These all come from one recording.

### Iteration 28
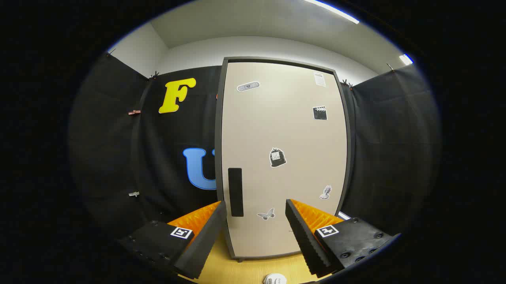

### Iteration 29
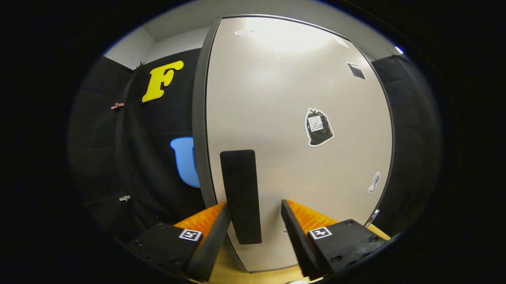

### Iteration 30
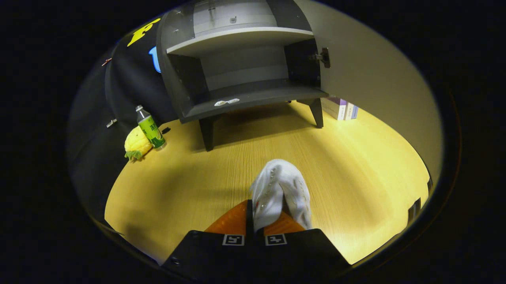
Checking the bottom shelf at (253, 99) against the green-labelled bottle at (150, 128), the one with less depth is the bottom shelf.
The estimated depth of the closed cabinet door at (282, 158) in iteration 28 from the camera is 0.307 m.
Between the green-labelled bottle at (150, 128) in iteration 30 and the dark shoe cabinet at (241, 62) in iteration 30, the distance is 0.431 m.
